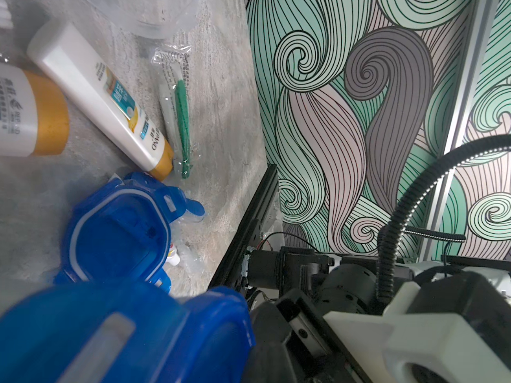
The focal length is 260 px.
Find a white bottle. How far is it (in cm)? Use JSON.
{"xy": [60, 50], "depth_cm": 14.4}
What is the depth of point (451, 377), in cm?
9.3
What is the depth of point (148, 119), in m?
0.20
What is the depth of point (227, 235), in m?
0.41
